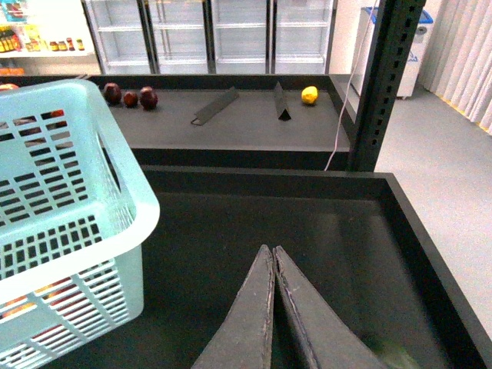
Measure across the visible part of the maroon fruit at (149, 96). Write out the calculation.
Actual span ≈ 9.4 cm
Edges: (149, 87), (149, 109)
Apparent span = 109 - 87 = 22 px
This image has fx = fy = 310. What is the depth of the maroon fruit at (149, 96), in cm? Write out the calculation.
Distance = focal length × actual span / apparent span = 310 × 9.4 / 22 = 132.5 cm
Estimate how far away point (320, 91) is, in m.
1.470
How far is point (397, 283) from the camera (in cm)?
57.5
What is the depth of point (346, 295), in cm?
55.4
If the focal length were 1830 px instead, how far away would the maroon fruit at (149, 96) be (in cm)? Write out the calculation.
Distance = focal length × actual span / apparent span = 1830 × 9.4 / 22 = 781.9 cm
